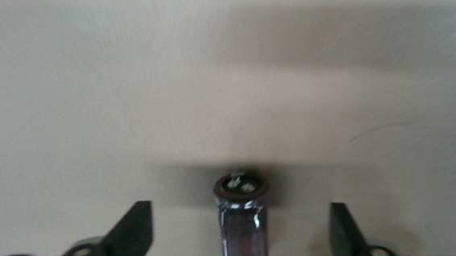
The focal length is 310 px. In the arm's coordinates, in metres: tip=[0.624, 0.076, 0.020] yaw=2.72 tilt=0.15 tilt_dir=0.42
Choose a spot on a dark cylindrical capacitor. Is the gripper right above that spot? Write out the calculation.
Dark cylindrical capacitor: pixel (240, 233)
Spot straight below the gripper: (240, 220)
Offset right in the image ≈ 0.000 m
Offset up in the image ≈ -0.003 m
Image right, in the arm's axes = (cos(yaw), sin(yaw)) = (cos(2.72), sin(2.72)) = (-0.912, 0.409)
Image up, in the arm's axes = (-sin(yaw), cos(yaw)) = (-0.409, -0.912)
Move = offset right · image right + offset up · image up = 0.000 · (-0.912, 0.409) + (-0.003) · (-0.409, -0.912) = (0.001, 0.003) m
Goal = tip + move = (0.624, 0.076) + (0.001, 0.003) = (0.625, 0.079) m
Length of the move = √(0.001² + 0.003²) = 0.003 m
Lined up (within 0.02 m)? 0.003 < 0.02, so yes
